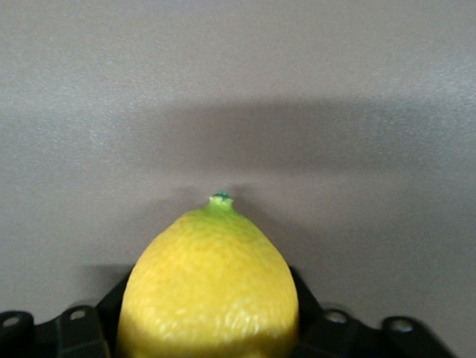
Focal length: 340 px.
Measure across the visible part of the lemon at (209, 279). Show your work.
True span ≈ 5.3 cm
Opposite edges: (128, 279), (292, 279)
Span in the image = 292 - 128 = 164 px
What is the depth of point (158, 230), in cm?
14.7
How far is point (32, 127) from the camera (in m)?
0.141
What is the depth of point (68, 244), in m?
0.147
